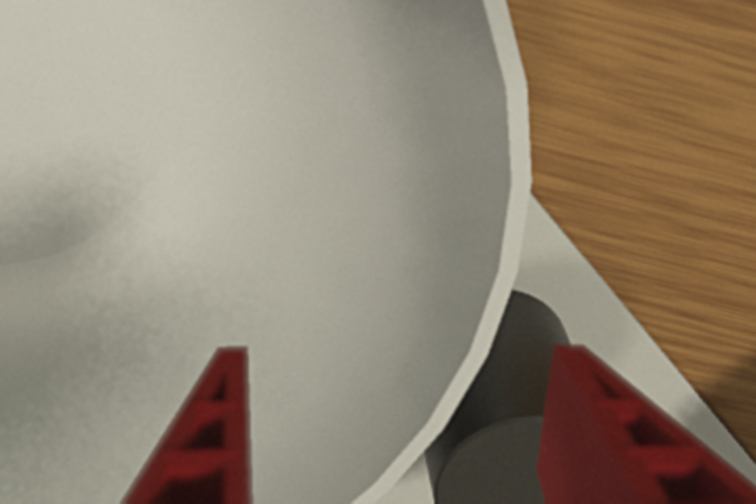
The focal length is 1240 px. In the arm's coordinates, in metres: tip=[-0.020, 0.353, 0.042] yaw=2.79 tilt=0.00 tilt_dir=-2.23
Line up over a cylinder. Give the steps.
Cylinder: at (499, 414)
Where the gripper would land: (329, 41)
Error right in the picture ≈ 0.032 m
Error up in the picture ≈ -0.063 m
Picture right, in the arm's axes = (cos(yaw), sin(yaw)) = (cos(2.79), sin(2.79)) = (-0.939, 0.344)
Picture up, in the arm's axes = (-sin(yaw), cos(yaw)) = (-0.344, -0.939)
Move = error right * picture right + error up * picture up = 0.032 * (-0.939, 0.344) + (-0.063) * (-0.344, -0.939) = (-0.008, 0.070) m
New position = tip + move = (-0.020, 0.353) + (-0.008, 0.070) = (-0.028, 0.423) m
Distance to move = sqrt((-0.008)^2 + 0.070^2) = 0.070 m
Lined up before the move (within 0.02 m)? 0.070 >= 0.02, so no
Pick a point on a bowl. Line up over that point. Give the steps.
Bowl: at (0, 104)
Where the gripper would land: (329, 41)
Error right in the picture ≈ -0.060 m
Error up in the picture ≈ -0.018 m
Picture right, in the arm's axes = (cos(yaw), sin(yaw)) = (cos(2.79), sin(2.79)) = (-0.939, 0.344)
Picture up, in the arm's axes = (-sin(yaw), cos(yaw)) = (-0.344, -0.939)
Move = error right * picture right + error up * picture up = -0.060 * (-0.939, 0.344) + (-0.018) * (-0.344, -0.939) = (0.063, -0.004) m
New position = tip + move = (-0.020, 0.353) + (0.063, -0.004) = (0.043, 0.349) m
Distance to move = sqrt(0.063^2 + (-0.004)^2) = 0.063 m
Lined up before the move (within 0.02 m)? 0.063 >= 0.02, so no
